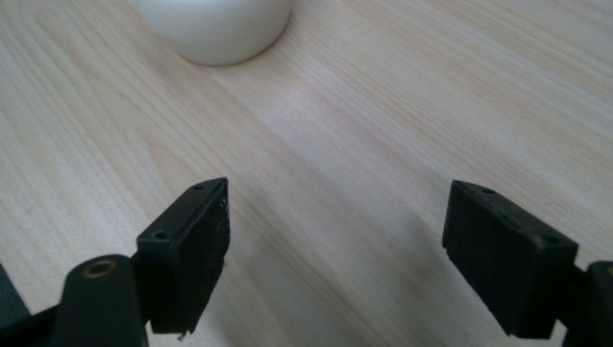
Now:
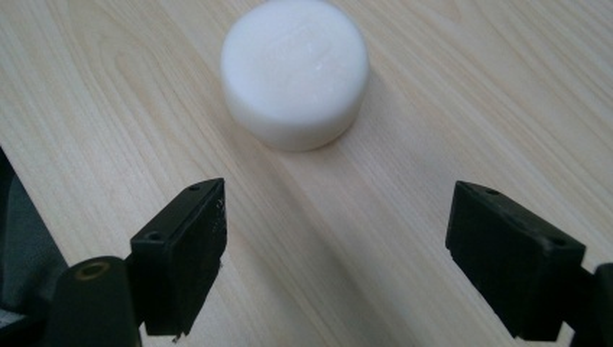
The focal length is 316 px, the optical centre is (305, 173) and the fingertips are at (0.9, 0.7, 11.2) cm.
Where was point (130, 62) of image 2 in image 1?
[52, 16]
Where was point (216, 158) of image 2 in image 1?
[143, 86]
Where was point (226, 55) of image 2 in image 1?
out of view
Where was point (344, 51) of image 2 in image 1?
out of view
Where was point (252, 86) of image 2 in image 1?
out of view
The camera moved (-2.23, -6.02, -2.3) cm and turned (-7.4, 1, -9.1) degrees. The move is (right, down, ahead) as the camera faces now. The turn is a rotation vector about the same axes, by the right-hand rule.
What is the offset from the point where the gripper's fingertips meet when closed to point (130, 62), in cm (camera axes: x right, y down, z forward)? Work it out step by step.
Same point in image 1: (52, 16)
Lens distortion: small
Corrected for the turn = (52, 16) rotated by (7.4, -1, 9.1) degrees = (54, -85)
Disparity in y = -85 − 62 = -147 px
Pixels from centre = -85 − 173 = -258 px
Depth = (focal length × move down − pixels from centre × move ahead) / disparity = (316 × (-6.02) − (-258) × (-2.3)) / (-147) = (-1902.32 − 593.4) / (-147) = -2495.72 / (-147) = 17.0 cm
Right of the camera ≈ -9.6 cm
Down from the camera ≈ -6.0 cm
Offset = (right, down, depth) − fingertips = (-9.6, -6.0, 17.0) − (0.9, 0.7, 11.2) = (-10.5, -6.7, 5.8) cm
If I closed now, would that point be between the fingertips? no
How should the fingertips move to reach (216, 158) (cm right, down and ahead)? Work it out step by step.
Same point in image 1: (143, 86)
Lens distortion: small
Corrected for the turn = (143, 86) rotated by (7.4, -1, 9.1) degrees = (148, 12)
Disparity in y = 12 − 158 = -146 px
Pixels from centre = 12 − 173 = -161 px
Depth = (focal length × move down − pixels from centre × move ahead) / disparity = (316 × (-6.02) − (-161) × (-2.3)) / (-146) = (-1902.32 − 370.3) / (-146) = -2272.62 / (-146) = 15.6 cm
Right of the camera = (x − centre x) × depth / focal length = (216 − 305) × 15.6 / 316 = -4.4 cm
Down from the camera = (y − centre y) × depth / focal length = (158 − 173) × 15.6 / 316 = -0.7 cm
Offset = (right, down, depth) − fingertips = (-4.4, -0.7, 15.6) − (0.9, 0.7, 11.2) = (-5.3, -1.4, 4.4) cm
If I closed now, would that point be between the fingertips? no
